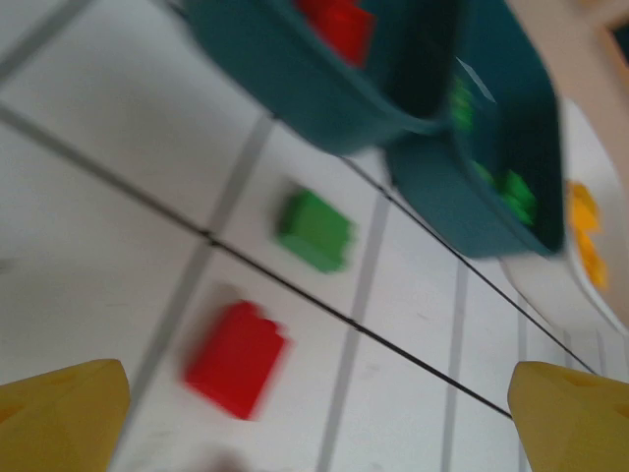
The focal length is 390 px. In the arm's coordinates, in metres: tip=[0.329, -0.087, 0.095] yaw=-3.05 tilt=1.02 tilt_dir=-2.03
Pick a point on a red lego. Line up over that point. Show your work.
Red lego: at (234, 363)
Going straight down, the gripper lands at: (187, 379)
Error right in the picture ≈ 0.018 m
Error up in the picture ≈ 0.006 m
Picture right, in the arm's axes = (cos(yaw), sin(yaw)) = (cos(-3.05), sin(-3.05)) = (-0.996, -0.091)
Picture up, in the arm's axes = (-sin(yaw), cos(yaw)) = (0.091, -0.996)
Move = error right × picture right + error up × picture up = 0.018 × (-0.996, -0.091) + 0.006 × (0.091, -0.996) = (-0.017, -0.008) m
Goal = tip + move = (0.329, -0.087) + (-0.017, -0.008) = (0.312, -0.095) m
Distance to move = √((-0.017)² + (-0.008)²) = 0.019 m
Already lined up (within 0.02 m)? 0.019 < 0.02, so yes
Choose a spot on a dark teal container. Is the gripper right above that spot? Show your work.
Dark teal container: at (346, 108)
Going straight down, the gripper lands at: (187, 379)
Error right in the picture ≈ 0.048 m
Error up in the picture ≈ 0.126 m
Picture right, in the arm's axes = (cos(yaw), sin(yaw)) = (cos(-3.05), sin(-3.05)) = (-0.996, -0.091)
Picture up, in the arm's axes = (-sin(yaw), cos(yaw)) = (0.091, -0.996)
Move = error right × picture right + error up × picture up = 0.048 × (-0.996, -0.091) + 0.126 × (0.091, -0.996) = (-0.036, -0.130) m
Goal = tip + move = (0.329, -0.087) + (-0.036, -0.130) = (0.293, -0.217) m
Distance to move = √((-0.036)² + (-0.130)²) = 0.135 m
Lined up (within 0.02 m)? 0.135 ≥ 0.02, so no
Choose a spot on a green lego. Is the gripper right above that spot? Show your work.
Green lego: at (313, 230)
Going straight down, the gripper lands at: (187, 379)
Error right in the picture ≈ 0.057 m
Error up in the picture ≈ 0.075 m
Picture right, in the arm's axes = (cos(yaw), sin(yaw)) = (cos(-3.05), sin(-3.05)) = (-0.996, -0.091)
Picture up, in the arm's axes = (-sin(yaw), cos(yaw)) = (0.091, -0.996)
Move = error right × picture right + error up × picture up = 0.057 × (-0.996, -0.091) + 0.075 × (0.091, -0.996) = (-0.050, -0.080) m
Goal = tip + move = (0.329, -0.087) + (-0.050, -0.080) = (0.279, -0.167) m
Distance to move = √((-0.050)² + (-0.080)²) = 0.094 m
Lined up (within 0.02 m)? 0.094 ≥ 0.02, so no
